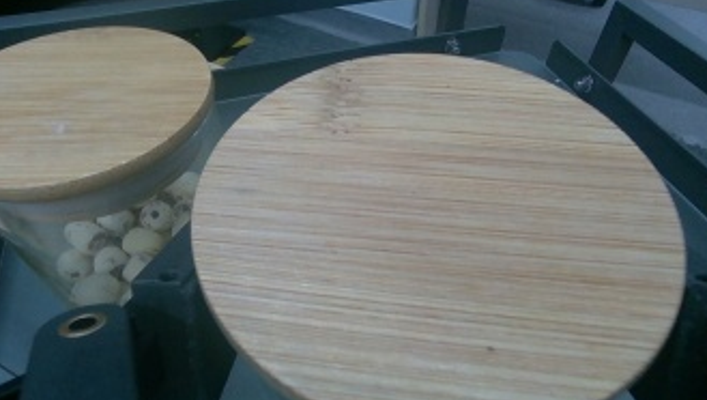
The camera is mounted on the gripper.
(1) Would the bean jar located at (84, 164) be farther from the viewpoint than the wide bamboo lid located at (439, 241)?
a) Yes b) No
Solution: a
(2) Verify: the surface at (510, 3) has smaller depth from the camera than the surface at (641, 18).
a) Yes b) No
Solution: b
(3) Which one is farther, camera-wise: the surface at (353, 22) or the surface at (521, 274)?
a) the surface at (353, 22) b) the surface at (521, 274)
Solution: a
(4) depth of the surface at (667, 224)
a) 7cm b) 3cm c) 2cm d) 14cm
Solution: a
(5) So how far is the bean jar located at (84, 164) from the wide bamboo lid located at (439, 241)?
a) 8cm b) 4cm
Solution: a
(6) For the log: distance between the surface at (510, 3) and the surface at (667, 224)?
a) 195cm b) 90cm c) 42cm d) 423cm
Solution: a
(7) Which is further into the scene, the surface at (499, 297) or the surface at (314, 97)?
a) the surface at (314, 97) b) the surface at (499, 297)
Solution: a
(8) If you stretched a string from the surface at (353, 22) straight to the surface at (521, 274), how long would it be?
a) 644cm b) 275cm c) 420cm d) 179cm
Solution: d
